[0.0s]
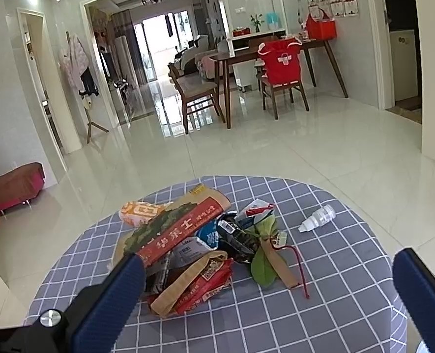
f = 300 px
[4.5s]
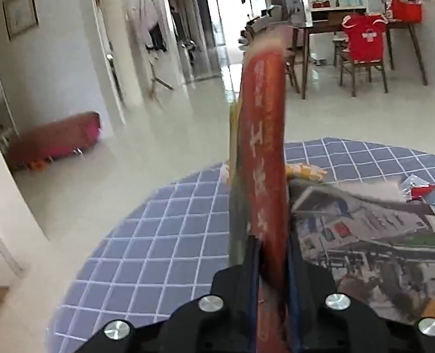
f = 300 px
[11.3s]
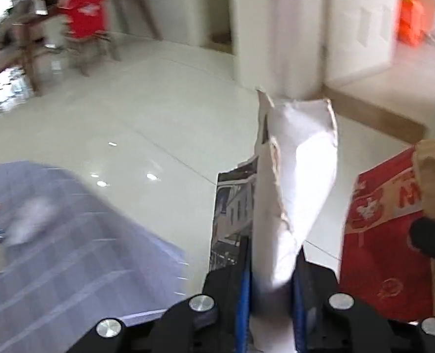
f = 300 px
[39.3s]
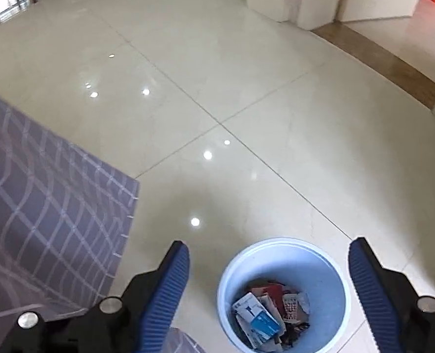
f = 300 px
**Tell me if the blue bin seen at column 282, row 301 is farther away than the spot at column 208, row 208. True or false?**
false

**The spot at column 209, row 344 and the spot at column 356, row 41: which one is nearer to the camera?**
the spot at column 209, row 344

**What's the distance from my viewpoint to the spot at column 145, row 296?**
9.2 centimetres

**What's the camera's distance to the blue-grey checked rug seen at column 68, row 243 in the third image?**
24.3 centimetres

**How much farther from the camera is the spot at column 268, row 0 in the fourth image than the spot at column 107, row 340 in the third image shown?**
136.5 centimetres

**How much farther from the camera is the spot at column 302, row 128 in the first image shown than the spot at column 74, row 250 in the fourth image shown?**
231.8 centimetres

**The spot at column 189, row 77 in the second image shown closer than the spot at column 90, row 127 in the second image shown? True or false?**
false

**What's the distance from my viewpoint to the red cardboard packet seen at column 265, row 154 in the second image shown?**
10.8 centimetres

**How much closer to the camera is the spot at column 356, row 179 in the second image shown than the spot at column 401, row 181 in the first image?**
116.9 centimetres

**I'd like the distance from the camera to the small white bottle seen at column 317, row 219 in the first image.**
40.8 centimetres

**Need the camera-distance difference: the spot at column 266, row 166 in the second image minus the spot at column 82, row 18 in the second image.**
-241.0 centimetres

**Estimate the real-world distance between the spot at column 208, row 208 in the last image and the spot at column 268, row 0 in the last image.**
121.4 centimetres

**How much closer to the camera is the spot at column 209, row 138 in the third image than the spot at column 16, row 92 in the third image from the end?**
127.5 centimetres

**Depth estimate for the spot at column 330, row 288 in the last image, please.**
54.4 centimetres

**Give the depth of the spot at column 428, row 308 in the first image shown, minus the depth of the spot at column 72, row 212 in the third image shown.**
-20.0 centimetres

